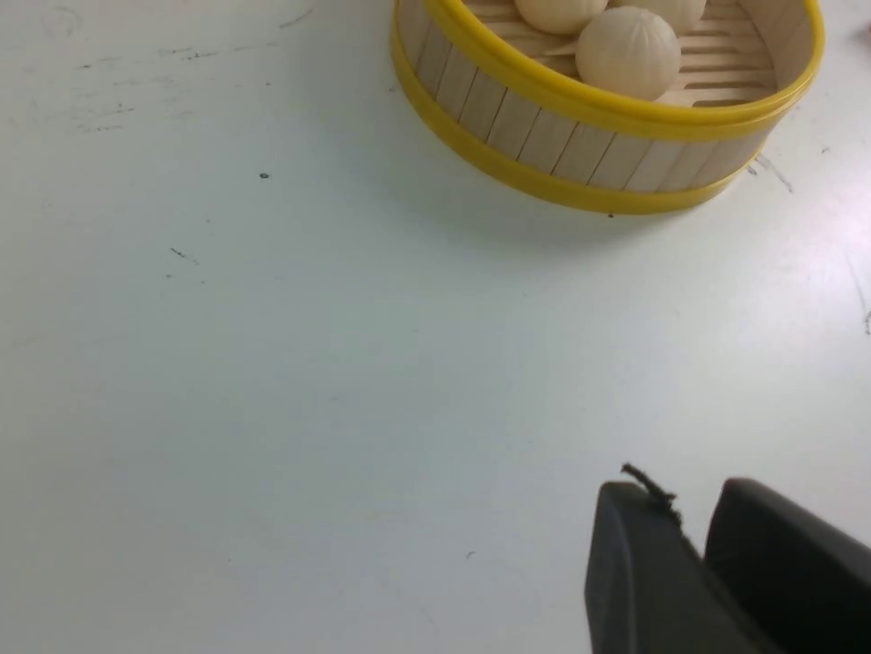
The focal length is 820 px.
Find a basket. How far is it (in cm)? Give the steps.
Position in the image: (608, 153)
Opposite edges: (414, 106), (791, 106)
Span in pixels = 791 - 414 = 377 px
True span: about 18.4 cm
Depth = focal length * true span / span in pixels = 820 * 18.4 / 377 = 40.0 cm
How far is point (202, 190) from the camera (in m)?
0.383
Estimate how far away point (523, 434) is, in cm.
34.3
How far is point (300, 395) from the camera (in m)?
0.334
